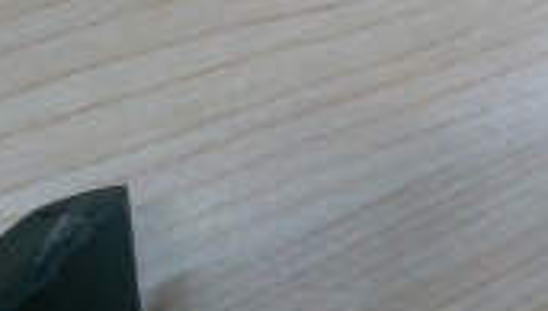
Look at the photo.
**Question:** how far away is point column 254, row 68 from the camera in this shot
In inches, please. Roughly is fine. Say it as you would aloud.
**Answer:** five inches

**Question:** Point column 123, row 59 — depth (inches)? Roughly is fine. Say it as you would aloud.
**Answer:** five inches

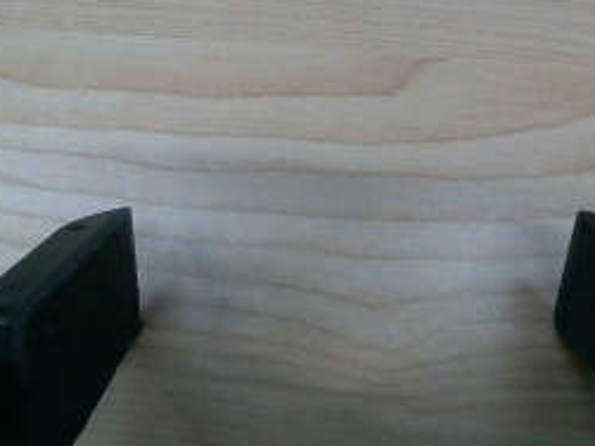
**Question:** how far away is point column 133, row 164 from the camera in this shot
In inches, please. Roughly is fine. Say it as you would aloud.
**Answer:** five inches

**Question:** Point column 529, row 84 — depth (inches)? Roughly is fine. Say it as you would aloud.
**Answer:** five inches

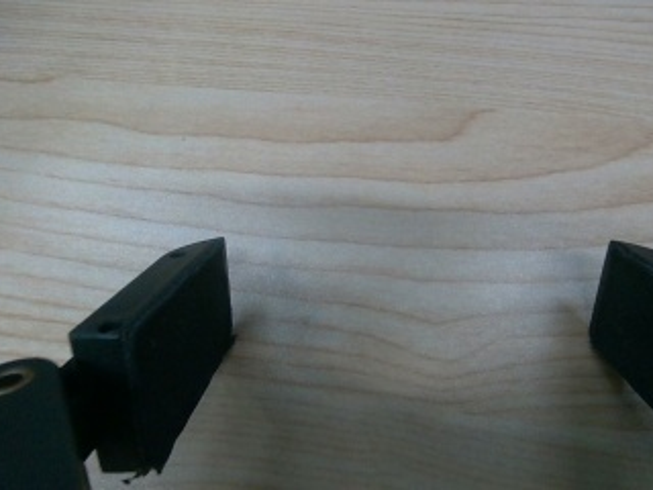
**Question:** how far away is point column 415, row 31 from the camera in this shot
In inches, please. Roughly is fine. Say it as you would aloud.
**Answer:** six inches

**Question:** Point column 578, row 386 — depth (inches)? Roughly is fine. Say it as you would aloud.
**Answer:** four inches

